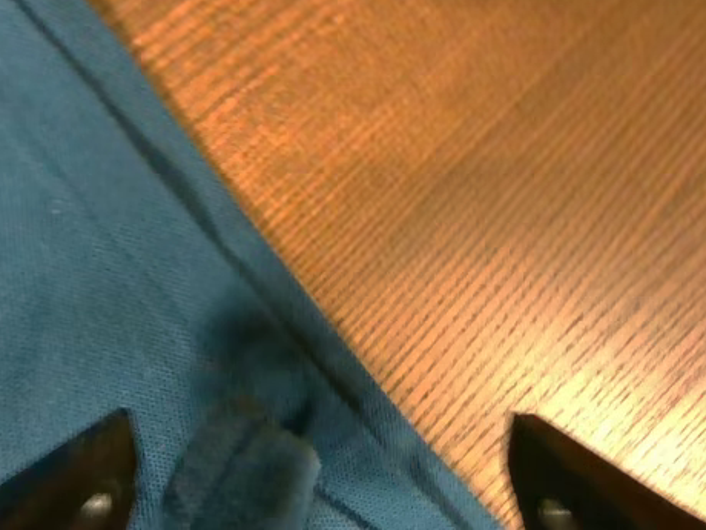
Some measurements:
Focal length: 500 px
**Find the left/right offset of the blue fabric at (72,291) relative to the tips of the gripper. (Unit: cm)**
Left: 6.1cm.

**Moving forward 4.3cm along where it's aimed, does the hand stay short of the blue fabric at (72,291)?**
No.

